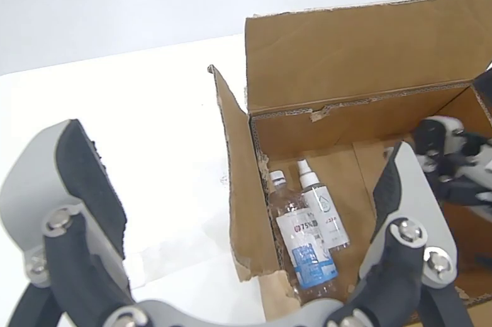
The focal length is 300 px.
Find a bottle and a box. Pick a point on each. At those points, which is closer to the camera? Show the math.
Bottle: at (316, 192), depth ≈ 43.7 cm
Box: at (338, 84), depth ≈ 33.5 cm
Depths: 33.5 < 43.7
Answer: box
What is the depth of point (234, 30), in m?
1.389
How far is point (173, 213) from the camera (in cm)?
45.3
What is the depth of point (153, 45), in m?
1.337
